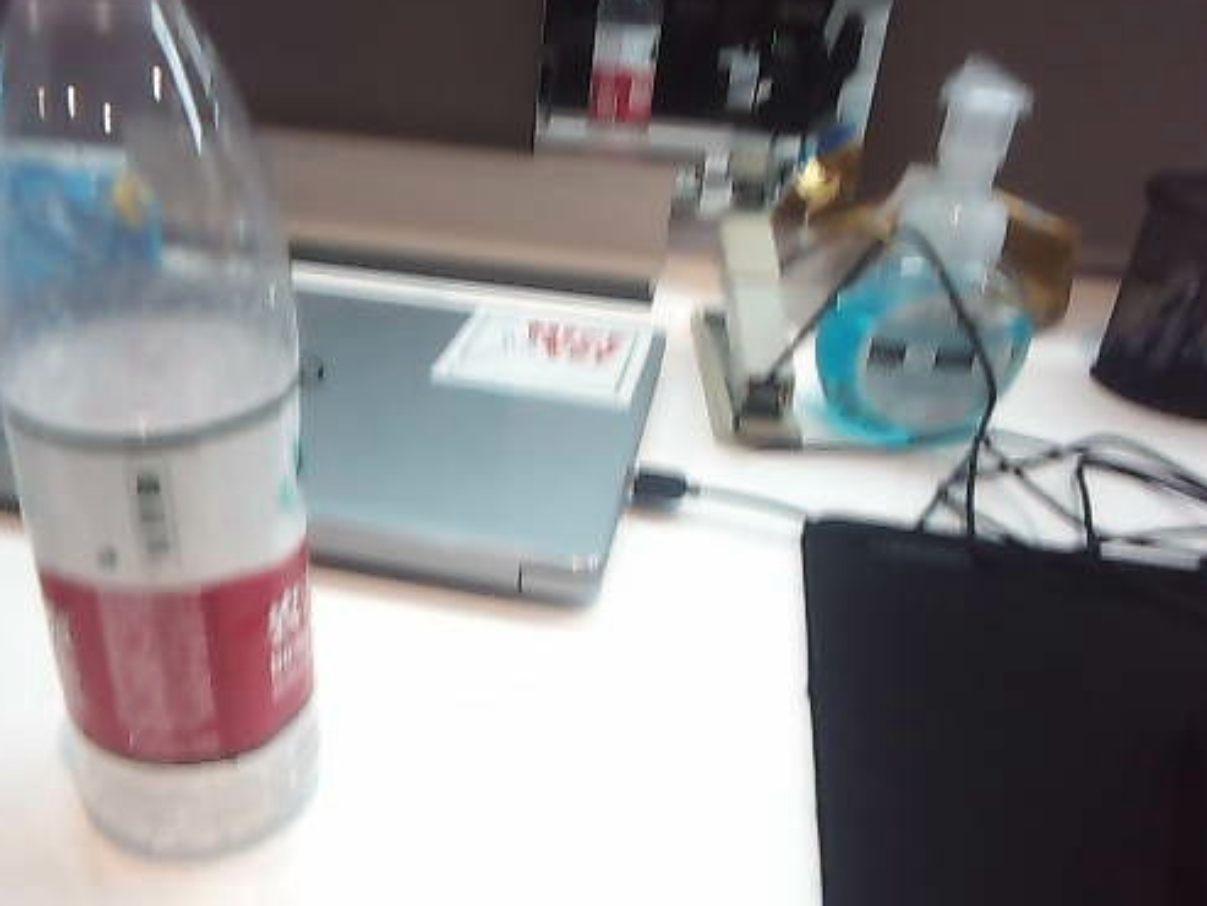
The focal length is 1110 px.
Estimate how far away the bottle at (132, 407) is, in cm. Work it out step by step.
Physical size ≈ 5.9 cm
Opposite edges: (2, 421), (299, 391)
Size in pixels = √((299 − 2)² + (421 − 391)²) = 299 px
Distance from the camera = focal length × physical size ÷ size in pixels = 1110 × 5.9 ÷ 299 = 21.9 cm
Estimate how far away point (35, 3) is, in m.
0.192
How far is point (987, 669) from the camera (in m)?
0.359
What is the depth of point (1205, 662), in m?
0.366
